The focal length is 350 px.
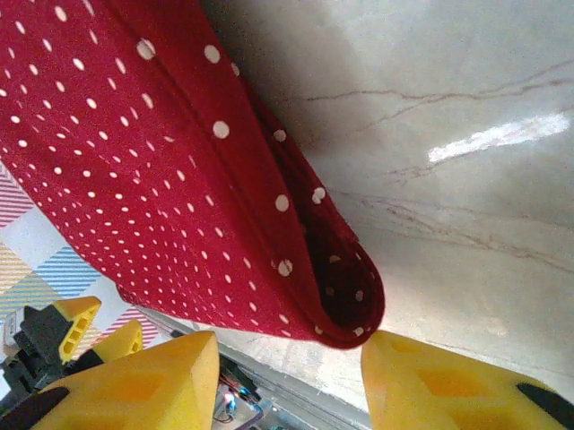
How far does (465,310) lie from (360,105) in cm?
5.8

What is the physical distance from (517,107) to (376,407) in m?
0.067

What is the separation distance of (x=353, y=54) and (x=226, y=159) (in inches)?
1.20

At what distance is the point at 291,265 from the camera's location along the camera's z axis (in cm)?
7.9

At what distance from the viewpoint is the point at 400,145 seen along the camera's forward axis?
67mm

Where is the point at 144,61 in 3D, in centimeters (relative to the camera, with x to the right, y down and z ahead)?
(-2.7, -3.0, 6.8)

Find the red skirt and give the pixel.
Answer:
(180, 179)

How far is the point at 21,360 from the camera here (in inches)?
12.65

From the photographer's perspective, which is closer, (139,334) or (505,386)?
(505,386)

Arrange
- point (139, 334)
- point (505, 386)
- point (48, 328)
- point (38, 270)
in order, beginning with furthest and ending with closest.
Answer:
point (38, 270), point (139, 334), point (48, 328), point (505, 386)

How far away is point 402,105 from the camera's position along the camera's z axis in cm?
6.1

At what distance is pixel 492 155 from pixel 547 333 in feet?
0.151

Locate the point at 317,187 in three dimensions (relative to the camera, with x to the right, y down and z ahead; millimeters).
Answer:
(8, -6, 79)

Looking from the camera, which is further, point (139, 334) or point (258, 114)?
point (139, 334)

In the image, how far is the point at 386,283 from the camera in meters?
0.102

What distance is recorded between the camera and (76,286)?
26.16 inches

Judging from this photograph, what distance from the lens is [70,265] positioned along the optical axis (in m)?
0.661

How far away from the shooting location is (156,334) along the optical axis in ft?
2.334
